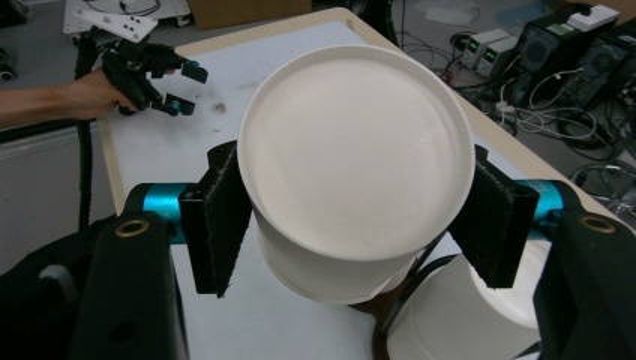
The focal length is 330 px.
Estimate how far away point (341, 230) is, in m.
0.087
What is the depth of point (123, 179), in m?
0.453
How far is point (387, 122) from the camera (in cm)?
9.7
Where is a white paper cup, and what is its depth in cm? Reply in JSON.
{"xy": [353, 173], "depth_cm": 9.3}
